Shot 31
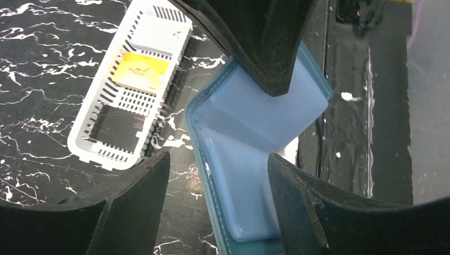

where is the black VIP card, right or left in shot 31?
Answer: left
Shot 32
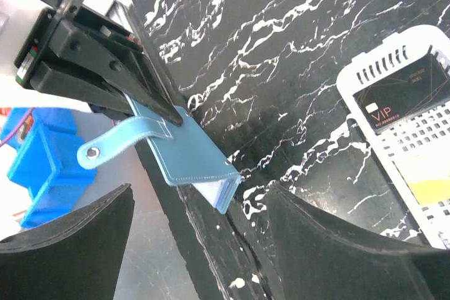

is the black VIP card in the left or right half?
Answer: right
